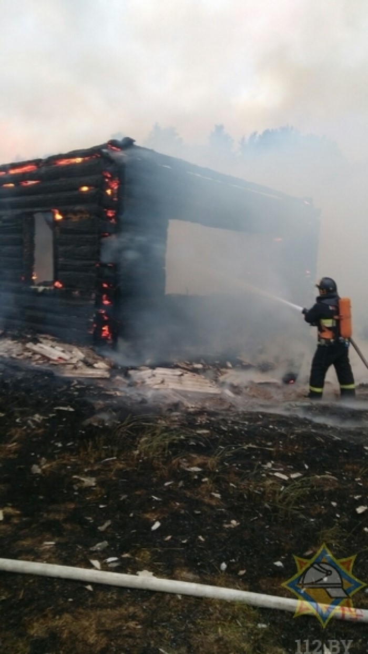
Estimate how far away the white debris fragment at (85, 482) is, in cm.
394.0
